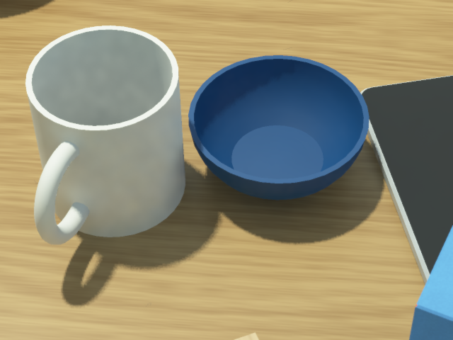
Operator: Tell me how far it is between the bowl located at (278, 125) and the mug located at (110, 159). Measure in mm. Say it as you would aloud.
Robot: one hundred thirty millimetres
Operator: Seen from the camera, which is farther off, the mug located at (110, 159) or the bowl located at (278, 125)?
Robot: the bowl
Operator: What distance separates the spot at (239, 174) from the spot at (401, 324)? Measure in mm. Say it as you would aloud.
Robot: one hundred twelve millimetres
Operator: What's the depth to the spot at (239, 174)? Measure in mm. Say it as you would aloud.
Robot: five hundred eighty-four millimetres
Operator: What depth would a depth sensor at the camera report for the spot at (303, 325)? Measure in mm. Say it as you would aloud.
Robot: five hundred sixty-six millimetres
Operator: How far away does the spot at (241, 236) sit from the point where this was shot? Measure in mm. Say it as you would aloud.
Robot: six hundred five millimetres
